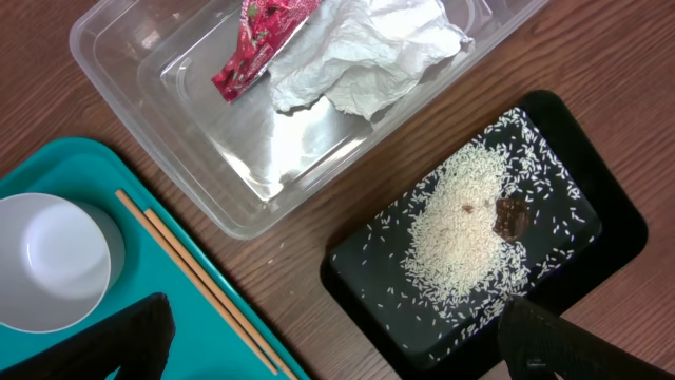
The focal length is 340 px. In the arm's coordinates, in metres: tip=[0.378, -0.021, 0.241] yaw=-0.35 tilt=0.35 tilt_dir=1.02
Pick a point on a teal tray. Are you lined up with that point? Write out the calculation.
Teal tray: at (76, 170)
Spot straight below the gripper: (318, 202)
Error right in the image ≈ -0.232 m
Error up in the image ≈ 0.031 m
Image right, in the arm's axes = (cos(yaw), sin(yaw)) = (cos(-0.35), sin(-0.35)) = (0.939, -0.343)
Image up, in the arm's axes = (-sin(yaw), cos(yaw)) = (0.343, 0.939)
Move = error right * image right + error up * image up = -0.232 * (0.939, -0.343) + 0.031 * (0.343, 0.939) = (-0.207, 0.109) m
Goal = tip + move = (0.378, -0.021) + (-0.207, 0.109) = (0.171, 0.088) m
Distance to move = sqrt((-0.207)^2 + 0.109^2) = 0.234 m
Lined up (within 0.02 m)? 0.234 >= 0.02, so no
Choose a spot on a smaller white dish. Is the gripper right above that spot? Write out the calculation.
Smaller white dish: at (61, 243)
Spot straight below the gripper: (318, 202)
Error right in the image ≈ -0.246 m
Error up in the image ≈ -0.038 m
Image right, in the arm's axes = (cos(yaw), sin(yaw)) = (cos(-0.35), sin(-0.35)) = (0.939, -0.343)
Image up, in the arm's axes = (-sin(yaw), cos(yaw)) = (0.343, 0.939)
Move = error right * image right + error up * image up = -0.246 * (0.939, -0.343) + (-0.038) * (0.343, 0.939) = (-0.244, 0.049) m
Goal = tip + move = (0.378, -0.021) + (-0.244, 0.049) = (0.134, 0.028) m
Distance to move = sqrt((-0.244)^2 + 0.049^2) = 0.249 m
Lined up (within 0.02 m)? 0.249 >= 0.02, so no
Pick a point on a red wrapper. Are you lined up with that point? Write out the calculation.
Red wrapper: at (272, 17)
Spot straight below the gripper: (318, 202)
Error right in the image ≈ -0.039 m
Error up in the image ≈ 0.162 m
Image right, in the arm's axes = (cos(yaw), sin(yaw)) = (cos(-0.35), sin(-0.35)) = (0.939, -0.343)
Image up, in the arm's axes = (-sin(yaw), cos(yaw)) = (0.343, 0.939)
Move = error right * image right + error up * image up = -0.039 * (0.939, -0.343) + 0.162 * (0.343, 0.939) = (0.019, 0.165) m
Goal = tip + move = (0.378, -0.021) + (0.019, 0.165) = (0.397, 0.144) m
Distance to move = sqrt(0.019^2 + 0.165^2) = 0.166 m
Lined up (within 0.02 m)? 0.166 >= 0.02, so no
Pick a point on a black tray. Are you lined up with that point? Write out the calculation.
Black tray: at (567, 284)
Spot straight below the gripper: (318, 202)
Error right in the image ≈ 0.255 m
Error up in the image ≈ -0.085 m
Image right, in the arm's axes = (cos(yaw), sin(yaw)) = (cos(-0.35), sin(-0.35)) = (0.939, -0.343)
Image up, in the arm's axes = (-sin(yaw), cos(yaw)) = (0.343, 0.939)
Move = error right * image right + error up * image up = 0.255 * (0.939, -0.343) + (-0.085) * (0.343, 0.939) = (0.210, -0.167) m
Goal = tip + move = (0.378, -0.021) + (0.210, -0.167) = (0.588, -0.188) m
Distance to move = sqrt(0.210^2 + (-0.167)^2) = 0.268 m
Lined up (within 0.02 m)? 0.268 >= 0.02, so no
